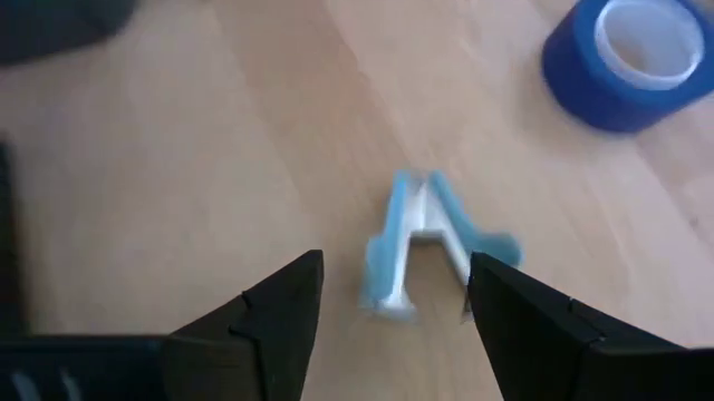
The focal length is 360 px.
Say how far the tool tip is from the roll. Give it in centimetres. Format: JSON
Answer: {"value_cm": 14.7}
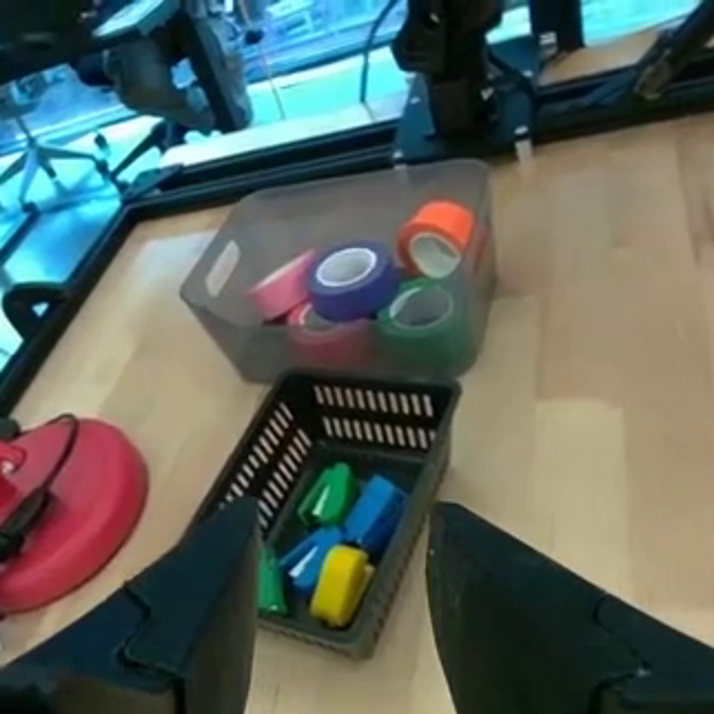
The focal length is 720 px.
Say how far the tool tip is from the green roll @ (426, 331). Give it in centimetres. Format: JSON
Answer: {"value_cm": 35.9}
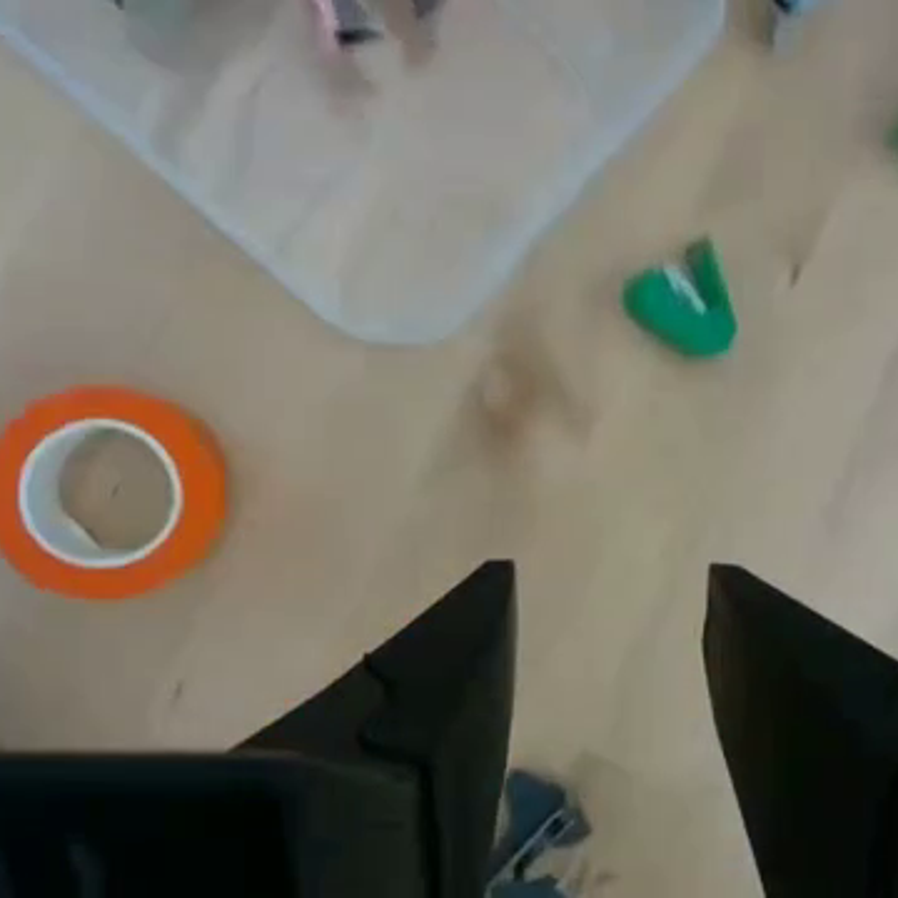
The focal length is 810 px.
Say how far the tool tip is from the orange tape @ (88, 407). Give it in centimetres. Format: JSON
Answer: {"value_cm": 18.5}
